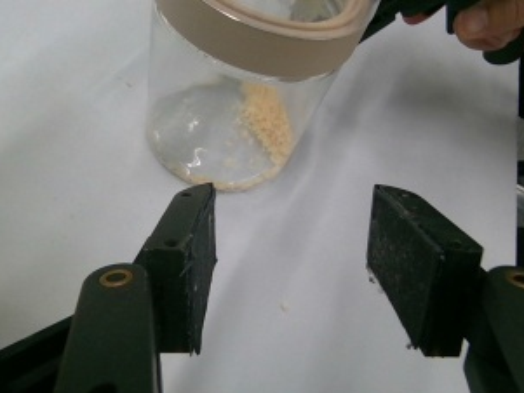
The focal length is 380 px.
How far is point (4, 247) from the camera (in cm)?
15.1
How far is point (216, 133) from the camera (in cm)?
16.1
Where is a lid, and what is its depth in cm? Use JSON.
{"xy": [288, 39], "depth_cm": 12.1}
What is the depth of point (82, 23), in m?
0.223
